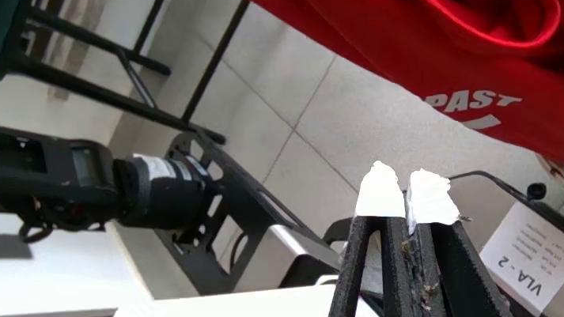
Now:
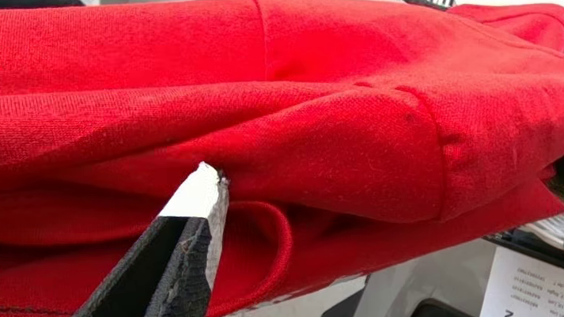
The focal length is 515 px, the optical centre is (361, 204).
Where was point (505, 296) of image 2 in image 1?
[508, 243]
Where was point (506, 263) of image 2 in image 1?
[519, 217]
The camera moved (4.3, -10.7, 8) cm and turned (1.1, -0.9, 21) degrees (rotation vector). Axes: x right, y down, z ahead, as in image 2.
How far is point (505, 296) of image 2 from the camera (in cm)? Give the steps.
Match in image 1: (508, 243)
Lens distortion: small
With the camera's turn undone = (508, 243) rotated by (-1.1, 0.9, -21) degrees = (523, 196)
Parallax in y = 196 - 296 = -100 px
Pixels from centre = 196 - 204 = -8 px
Depth = (focal length * move down - pixels from centre * move ahead) / parallax = (515 * (-10.7) - (-8) * 8) / (-100) = (-5510.5 - (-64)) / (-100) = -5446.5 / (-100) = 54.5 cm
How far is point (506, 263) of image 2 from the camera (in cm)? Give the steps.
Match in image 1: (519, 217)
Lens distortion: small
With the camera's turn undone = (519, 217) rotated by (-1.1, 0.9, -21) degrees = (524, 168)
Parallax in y = 168 - 263 = -95 px
Pixels from centre = 168 - 204 = -36 px
Depth = (focal length * move down - pixels from centre * move ahead) / parallax = (515 * (-10.7) - (-36) * 8) / (-95) = (-5510.5 - (-288)) / (-95) = -5222.5 / (-95) = 55.0 cm
